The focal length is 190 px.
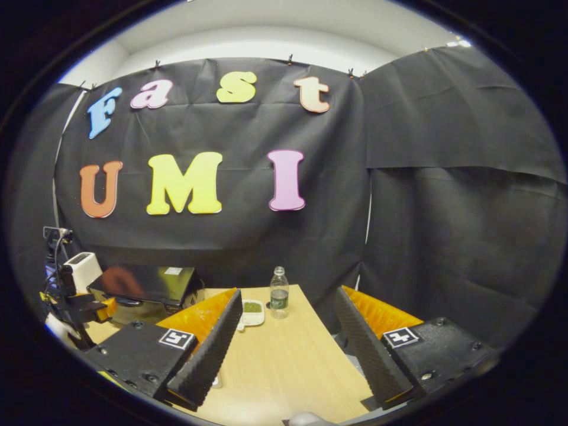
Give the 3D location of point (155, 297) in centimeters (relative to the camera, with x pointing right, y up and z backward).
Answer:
(-30.7, -22.8, -33.9)

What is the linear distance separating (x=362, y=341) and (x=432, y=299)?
72.5 centimetres

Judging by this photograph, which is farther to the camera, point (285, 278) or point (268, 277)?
point (268, 277)

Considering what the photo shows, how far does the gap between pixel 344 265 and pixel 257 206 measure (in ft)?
1.789

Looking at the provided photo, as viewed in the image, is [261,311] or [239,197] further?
[239,197]

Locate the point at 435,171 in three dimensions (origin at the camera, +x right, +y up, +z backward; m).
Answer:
(0.544, 0.172, -0.517)

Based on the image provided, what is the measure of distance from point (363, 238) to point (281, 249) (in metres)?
0.427

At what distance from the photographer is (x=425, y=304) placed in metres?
0.515

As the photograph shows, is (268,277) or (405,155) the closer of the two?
(405,155)

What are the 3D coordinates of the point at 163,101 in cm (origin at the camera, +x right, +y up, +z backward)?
(-58.8, 63.1, -64.8)

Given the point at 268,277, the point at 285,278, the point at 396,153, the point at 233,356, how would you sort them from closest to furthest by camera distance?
the point at 233,356 < the point at 285,278 < the point at 396,153 < the point at 268,277

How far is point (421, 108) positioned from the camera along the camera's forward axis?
504mm

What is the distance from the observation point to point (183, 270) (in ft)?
1.693

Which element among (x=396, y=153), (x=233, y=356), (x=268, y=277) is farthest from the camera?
(x=268, y=277)

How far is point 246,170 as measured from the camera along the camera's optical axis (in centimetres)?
78.6

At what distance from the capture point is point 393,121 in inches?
26.52

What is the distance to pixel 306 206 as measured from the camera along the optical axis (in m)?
0.853

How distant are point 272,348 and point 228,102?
3.570ft

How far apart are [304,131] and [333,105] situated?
25.7 cm

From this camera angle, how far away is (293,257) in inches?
33.83

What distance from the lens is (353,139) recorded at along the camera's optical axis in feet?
2.810

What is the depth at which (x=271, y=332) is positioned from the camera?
1.547 ft

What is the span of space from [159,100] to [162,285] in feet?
3.086
